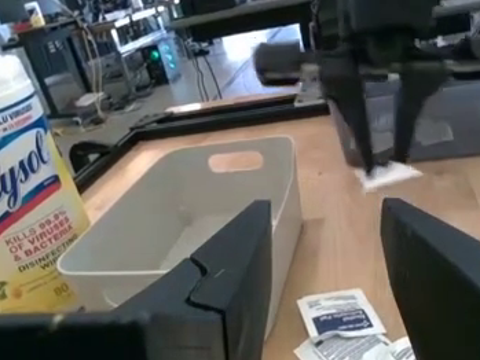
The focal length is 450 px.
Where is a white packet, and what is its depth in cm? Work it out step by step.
Position in the image: (337, 312)
Edge pixels: (303, 318), (374, 310)
Size in pixels = √((374 − 303)² + (318 − 310)²) = 71 px
Physical size ≈ 4.8 cm
Distance from the camera = focal length × physical size / size in pixels = 450 × 4.8 / 71 = 30.4 cm
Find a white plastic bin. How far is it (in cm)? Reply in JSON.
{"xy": [184, 199], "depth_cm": 46.1}
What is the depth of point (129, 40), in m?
4.77
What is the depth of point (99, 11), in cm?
462.3
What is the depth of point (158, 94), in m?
4.24
